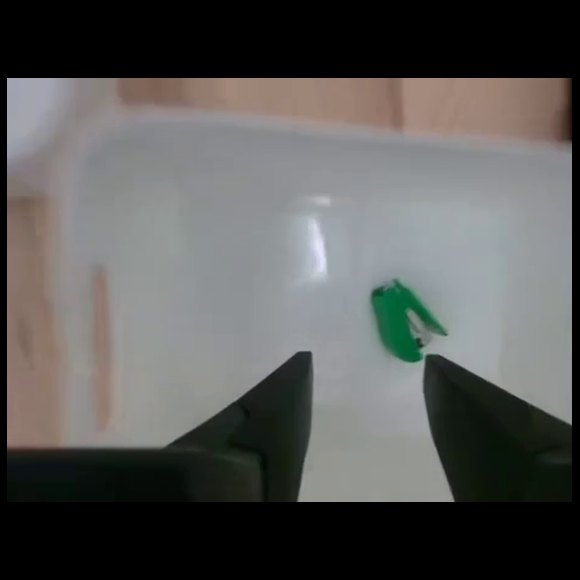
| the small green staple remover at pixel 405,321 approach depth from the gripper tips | 8.3 centimetres |
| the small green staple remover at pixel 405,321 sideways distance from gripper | Right: 2.4 centimetres |
